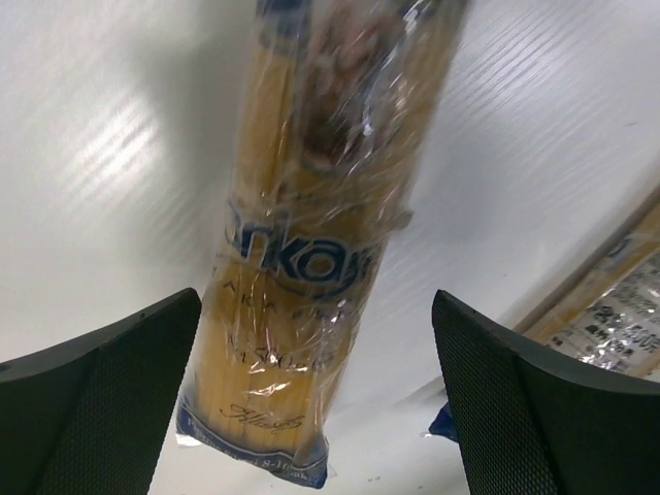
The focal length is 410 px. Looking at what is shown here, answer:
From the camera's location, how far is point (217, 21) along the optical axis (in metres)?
0.12

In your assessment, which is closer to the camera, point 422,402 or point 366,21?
point 366,21

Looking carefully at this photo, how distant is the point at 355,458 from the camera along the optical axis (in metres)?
0.26

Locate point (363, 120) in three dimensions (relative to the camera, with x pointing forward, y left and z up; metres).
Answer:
(0.106, -0.009, 0.034)

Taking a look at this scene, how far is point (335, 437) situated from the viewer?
243mm

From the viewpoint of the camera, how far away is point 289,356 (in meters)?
0.14

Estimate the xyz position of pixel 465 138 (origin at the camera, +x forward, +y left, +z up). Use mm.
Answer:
(152, -51, 43)

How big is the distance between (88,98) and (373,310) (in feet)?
0.46

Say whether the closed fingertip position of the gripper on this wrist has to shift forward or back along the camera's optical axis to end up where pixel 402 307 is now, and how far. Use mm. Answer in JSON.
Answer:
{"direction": "forward", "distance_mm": 44}

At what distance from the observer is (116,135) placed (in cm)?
13.5

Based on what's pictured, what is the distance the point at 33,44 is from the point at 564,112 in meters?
0.18

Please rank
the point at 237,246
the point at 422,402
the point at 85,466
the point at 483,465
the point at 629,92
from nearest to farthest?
the point at 85,466 < the point at 483,465 < the point at 237,246 < the point at 629,92 < the point at 422,402

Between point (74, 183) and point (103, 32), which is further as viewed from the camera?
point (74, 183)

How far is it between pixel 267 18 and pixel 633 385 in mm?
112

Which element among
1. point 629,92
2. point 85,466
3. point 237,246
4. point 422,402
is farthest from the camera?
point 422,402

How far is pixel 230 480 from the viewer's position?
25.3cm

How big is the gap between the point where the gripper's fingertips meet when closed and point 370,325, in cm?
5.8

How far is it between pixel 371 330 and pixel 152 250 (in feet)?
0.35

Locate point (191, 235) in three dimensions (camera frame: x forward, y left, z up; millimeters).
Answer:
(158, 54, 6)

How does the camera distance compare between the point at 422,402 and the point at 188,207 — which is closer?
the point at 188,207

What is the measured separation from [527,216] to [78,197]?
0.586 ft

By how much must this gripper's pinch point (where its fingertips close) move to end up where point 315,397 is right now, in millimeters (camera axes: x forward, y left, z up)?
(5, 0, -39)

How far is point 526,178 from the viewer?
165 millimetres

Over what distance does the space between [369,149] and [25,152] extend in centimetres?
11.5

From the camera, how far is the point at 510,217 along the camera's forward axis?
174mm

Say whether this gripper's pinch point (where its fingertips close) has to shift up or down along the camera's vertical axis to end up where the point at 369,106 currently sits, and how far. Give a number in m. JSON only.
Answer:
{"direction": "up", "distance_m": 0.054}

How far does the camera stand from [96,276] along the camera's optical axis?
0.533ft
